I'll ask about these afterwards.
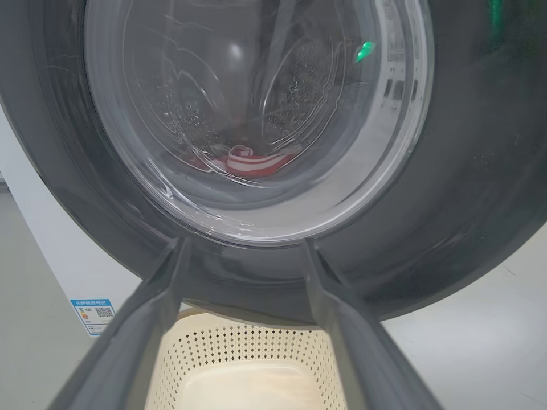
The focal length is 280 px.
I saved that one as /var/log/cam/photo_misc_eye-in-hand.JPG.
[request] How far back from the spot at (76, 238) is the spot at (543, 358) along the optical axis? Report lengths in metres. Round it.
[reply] 0.20 m.
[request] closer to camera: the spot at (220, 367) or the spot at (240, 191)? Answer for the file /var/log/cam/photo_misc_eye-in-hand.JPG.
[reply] The spot at (240, 191).
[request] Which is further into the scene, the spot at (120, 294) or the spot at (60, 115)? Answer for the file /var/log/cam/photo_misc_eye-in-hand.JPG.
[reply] The spot at (120, 294).
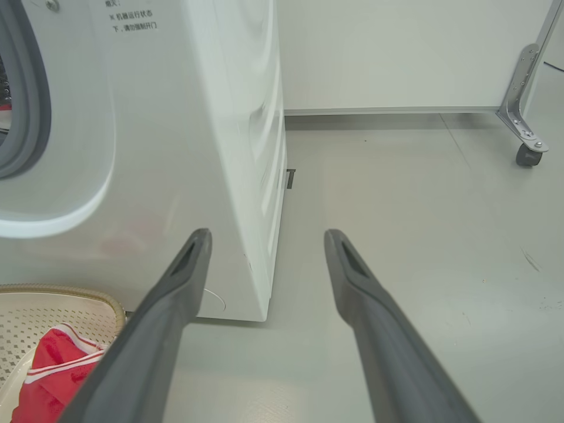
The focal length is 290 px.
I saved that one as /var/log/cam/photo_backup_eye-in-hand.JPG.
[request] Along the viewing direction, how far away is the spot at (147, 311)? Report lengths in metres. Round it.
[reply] 0.07 m.
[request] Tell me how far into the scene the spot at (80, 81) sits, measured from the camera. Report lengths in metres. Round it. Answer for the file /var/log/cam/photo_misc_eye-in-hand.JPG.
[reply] 0.27 m.
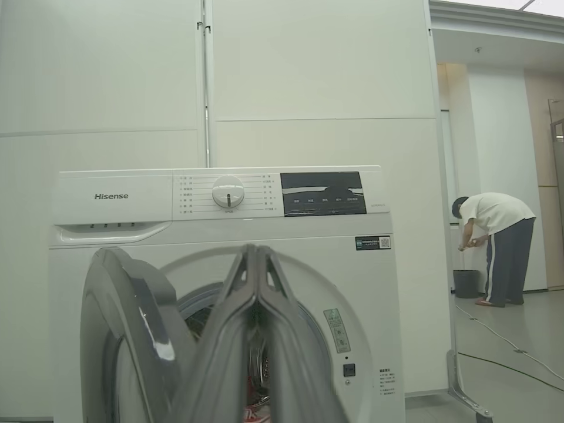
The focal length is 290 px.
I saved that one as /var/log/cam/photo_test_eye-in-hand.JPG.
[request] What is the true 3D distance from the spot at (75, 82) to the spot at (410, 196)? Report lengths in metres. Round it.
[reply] 1.29 m.
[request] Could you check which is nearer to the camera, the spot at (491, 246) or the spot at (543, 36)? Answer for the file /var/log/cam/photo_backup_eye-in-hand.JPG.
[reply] The spot at (491, 246).
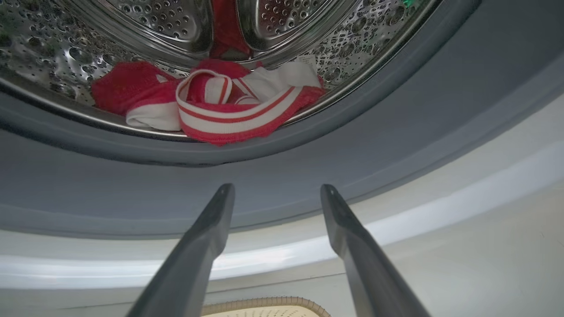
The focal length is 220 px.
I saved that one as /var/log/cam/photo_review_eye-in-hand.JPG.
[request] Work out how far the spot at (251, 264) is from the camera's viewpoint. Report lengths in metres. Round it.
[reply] 0.19 m.
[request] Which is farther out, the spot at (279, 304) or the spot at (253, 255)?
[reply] The spot at (279, 304).
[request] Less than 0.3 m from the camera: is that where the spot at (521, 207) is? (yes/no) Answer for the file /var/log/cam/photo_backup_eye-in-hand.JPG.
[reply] No.
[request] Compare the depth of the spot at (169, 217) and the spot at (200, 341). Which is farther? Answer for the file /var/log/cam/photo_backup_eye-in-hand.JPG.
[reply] The spot at (200, 341).
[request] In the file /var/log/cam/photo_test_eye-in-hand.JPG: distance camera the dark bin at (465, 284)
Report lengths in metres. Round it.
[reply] 3.06 m.
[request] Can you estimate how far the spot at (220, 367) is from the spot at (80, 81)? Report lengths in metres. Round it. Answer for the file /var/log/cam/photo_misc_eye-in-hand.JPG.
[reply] 0.47 m.
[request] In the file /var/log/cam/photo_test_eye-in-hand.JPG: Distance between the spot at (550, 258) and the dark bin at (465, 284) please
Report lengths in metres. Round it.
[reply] 1.05 m.
